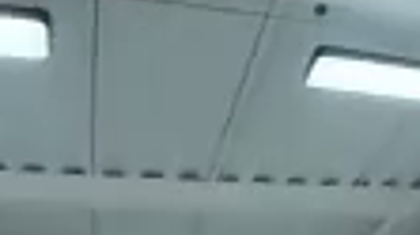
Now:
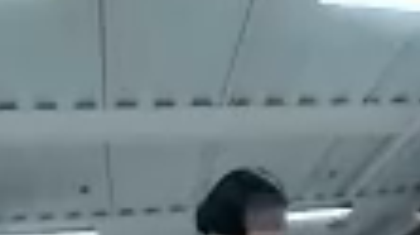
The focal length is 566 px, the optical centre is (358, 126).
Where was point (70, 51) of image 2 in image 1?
[59, 116]
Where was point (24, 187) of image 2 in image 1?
out of view
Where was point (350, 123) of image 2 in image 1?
[339, 204]
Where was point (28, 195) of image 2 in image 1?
out of view
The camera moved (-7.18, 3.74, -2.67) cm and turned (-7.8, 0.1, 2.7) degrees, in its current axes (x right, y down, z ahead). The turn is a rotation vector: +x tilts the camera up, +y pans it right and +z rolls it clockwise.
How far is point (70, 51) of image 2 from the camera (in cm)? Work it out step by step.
Match in image 1: (59, 116)
Lens distortion: too large to triangulate
Depth by eye ≈ 285.0 cm
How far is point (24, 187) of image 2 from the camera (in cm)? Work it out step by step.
Match in image 1: out of view, so can't triangulate
Depth by eye ≈ 419.9 cm
